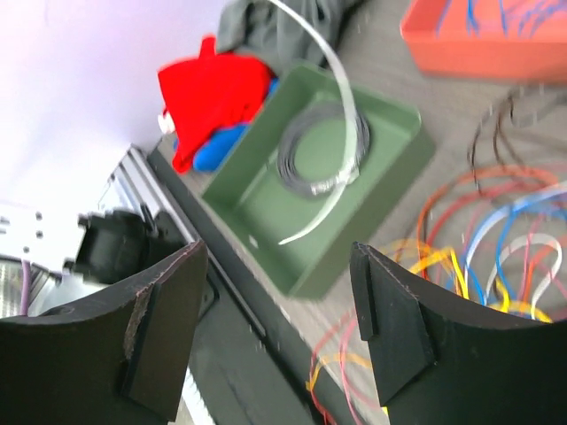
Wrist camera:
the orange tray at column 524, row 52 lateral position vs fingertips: 18.9 cm to the right
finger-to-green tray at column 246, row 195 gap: 31.3 cm
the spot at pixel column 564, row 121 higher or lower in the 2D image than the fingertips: higher
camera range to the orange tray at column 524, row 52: 26.7 cm
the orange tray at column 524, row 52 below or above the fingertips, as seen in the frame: above
